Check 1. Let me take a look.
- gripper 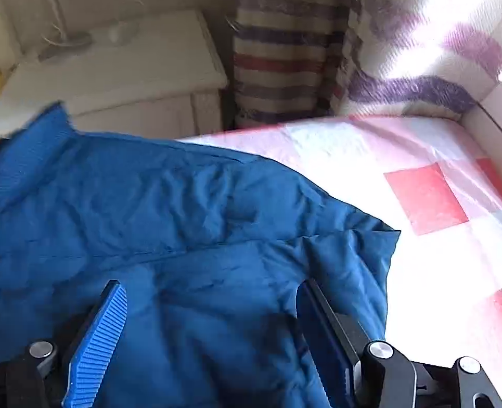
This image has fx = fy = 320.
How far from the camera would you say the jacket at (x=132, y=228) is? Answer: About 0.157 m
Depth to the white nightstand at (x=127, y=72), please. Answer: About 0.549 m
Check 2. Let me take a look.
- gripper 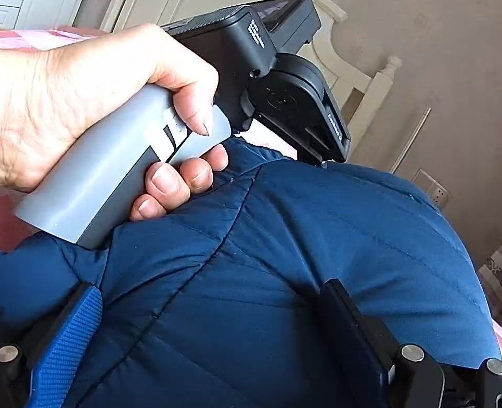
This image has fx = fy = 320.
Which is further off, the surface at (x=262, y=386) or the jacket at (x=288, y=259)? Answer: The jacket at (x=288, y=259)
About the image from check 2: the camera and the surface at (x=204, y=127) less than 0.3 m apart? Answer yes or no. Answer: Yes
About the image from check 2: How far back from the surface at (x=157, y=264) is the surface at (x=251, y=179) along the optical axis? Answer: About 0.047 m
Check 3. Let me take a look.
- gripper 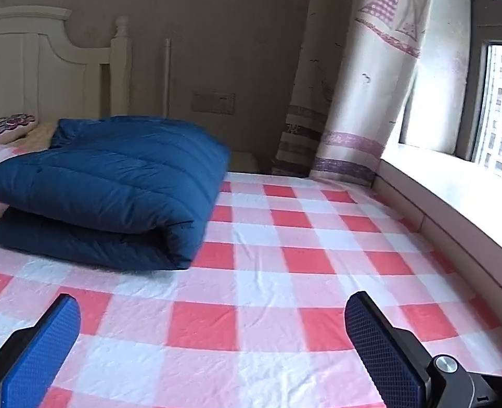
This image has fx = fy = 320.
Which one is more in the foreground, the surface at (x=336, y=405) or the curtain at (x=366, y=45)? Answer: The surface at (x=336, y=405)
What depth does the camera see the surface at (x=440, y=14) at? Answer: About 0.700 m
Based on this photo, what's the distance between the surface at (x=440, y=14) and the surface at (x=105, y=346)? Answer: About 1.068 m
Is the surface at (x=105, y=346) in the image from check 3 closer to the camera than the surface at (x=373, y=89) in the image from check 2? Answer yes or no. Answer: Yes
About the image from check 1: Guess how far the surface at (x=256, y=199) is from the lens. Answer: About 0.170 m
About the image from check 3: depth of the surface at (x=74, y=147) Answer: About 0.356 m
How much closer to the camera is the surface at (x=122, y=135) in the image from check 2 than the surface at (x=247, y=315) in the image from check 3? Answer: 0.159 m
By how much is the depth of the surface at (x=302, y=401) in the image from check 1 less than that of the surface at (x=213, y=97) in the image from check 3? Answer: 1.161 m
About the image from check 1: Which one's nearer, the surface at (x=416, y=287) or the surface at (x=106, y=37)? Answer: The surface at (x=416, y=287)
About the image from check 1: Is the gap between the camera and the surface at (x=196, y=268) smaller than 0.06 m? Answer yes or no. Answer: No
